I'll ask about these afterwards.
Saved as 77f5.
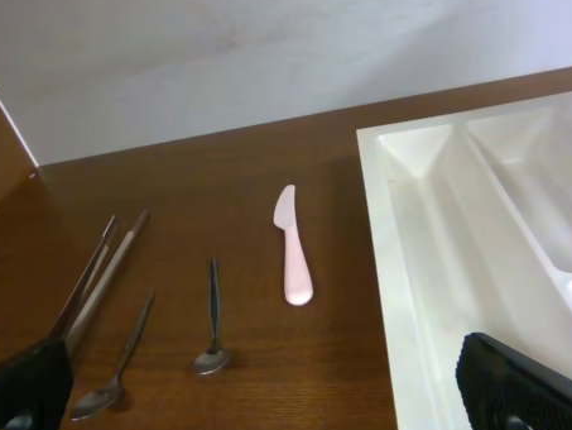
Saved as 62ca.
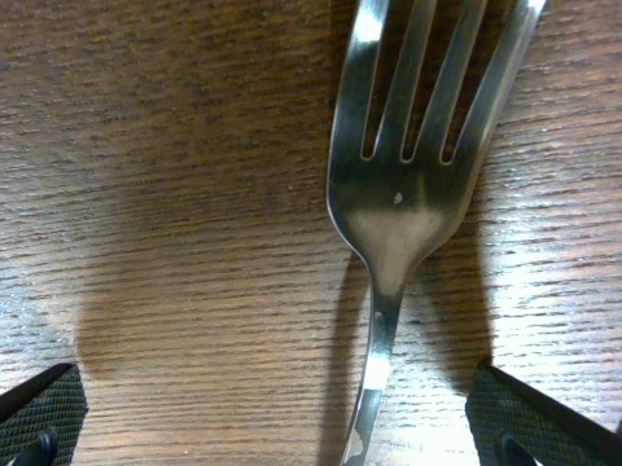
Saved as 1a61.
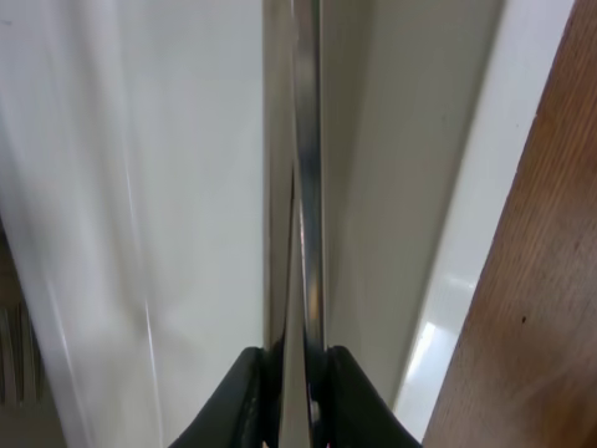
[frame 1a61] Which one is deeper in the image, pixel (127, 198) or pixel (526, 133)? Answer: The farther one is pixel (526, 133).
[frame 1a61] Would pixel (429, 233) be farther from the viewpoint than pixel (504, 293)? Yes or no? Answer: No.
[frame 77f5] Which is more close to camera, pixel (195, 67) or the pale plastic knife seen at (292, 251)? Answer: I'd say the pale plastic knife seen at (292, 251).
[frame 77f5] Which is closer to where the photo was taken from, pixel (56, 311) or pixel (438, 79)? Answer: That's pixel (56, 311).
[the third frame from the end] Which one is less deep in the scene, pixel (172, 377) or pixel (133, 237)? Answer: Should be pixel (172, 377).
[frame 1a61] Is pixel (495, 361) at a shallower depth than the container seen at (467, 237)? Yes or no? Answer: No.
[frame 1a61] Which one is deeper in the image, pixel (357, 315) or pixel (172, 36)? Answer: It's pixel (357, 315).
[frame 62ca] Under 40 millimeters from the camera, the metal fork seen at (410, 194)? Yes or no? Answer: No.
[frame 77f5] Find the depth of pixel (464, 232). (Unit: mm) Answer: Looks like 334 millimeters.
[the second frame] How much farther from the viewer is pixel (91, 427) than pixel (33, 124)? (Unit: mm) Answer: Around 42 millimeters deeper.
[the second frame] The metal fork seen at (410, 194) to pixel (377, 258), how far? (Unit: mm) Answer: Around 13 millimeters.
